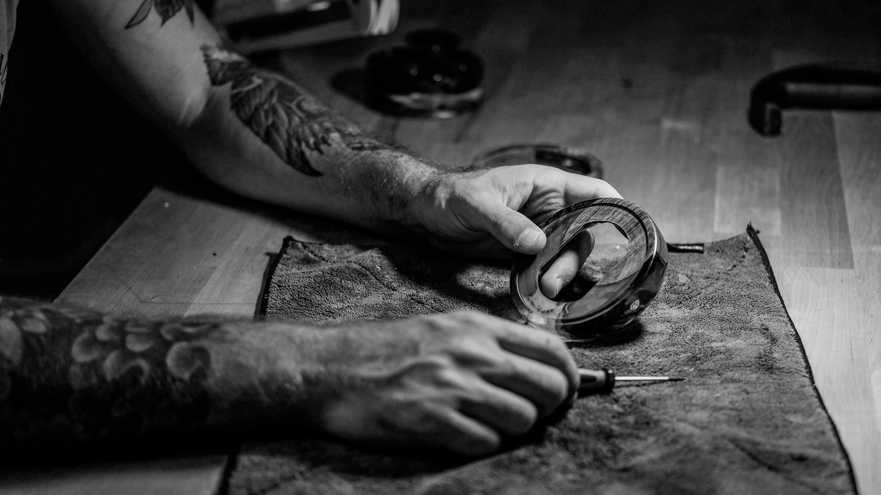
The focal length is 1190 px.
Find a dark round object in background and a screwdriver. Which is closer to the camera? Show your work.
Dark round object in background: pixel (425, 77), depth ~ 105.6 cm
Screwdriver: pixel (610, 380), depth ~ 64.2 cm
Comparison: 64.2 < 105.6
Answer: screwdriver
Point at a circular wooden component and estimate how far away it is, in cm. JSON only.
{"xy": [608, 289], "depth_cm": 66.8}
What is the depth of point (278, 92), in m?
0.90
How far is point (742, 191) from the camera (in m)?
0.90
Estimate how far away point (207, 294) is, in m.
0.77
